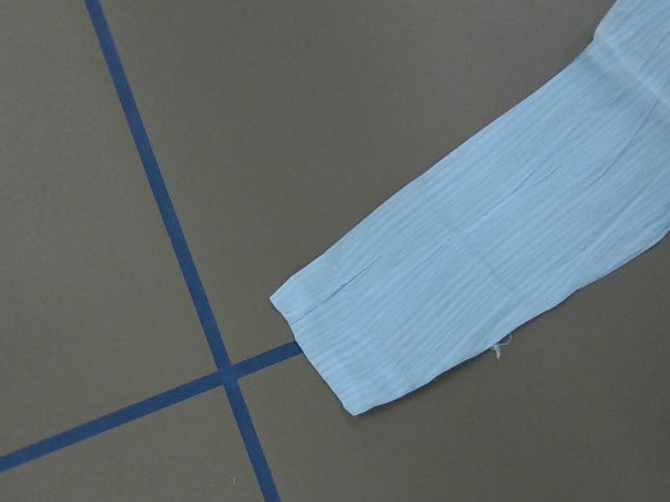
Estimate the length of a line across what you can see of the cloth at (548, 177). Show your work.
Physical span ≈ 13.2 cm
Opposite edges: (497, 118), (623, 263)
Span in pixels = √((623 − 497)² + (263 − 118)²) = 192 px
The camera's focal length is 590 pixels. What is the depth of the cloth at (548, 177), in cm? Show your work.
Distance from the camera = focal length × physical span / span in pixels = 590 × 13.2 / 192 = 40.6 cm
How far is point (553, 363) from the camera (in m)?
0.402
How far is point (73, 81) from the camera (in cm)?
42.9
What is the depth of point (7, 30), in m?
0.434
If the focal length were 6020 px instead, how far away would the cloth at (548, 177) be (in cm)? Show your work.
Distance from the camera = focal length × physical span / span in pixels = 6020 × 13.2 / 192 = 413.9 cm
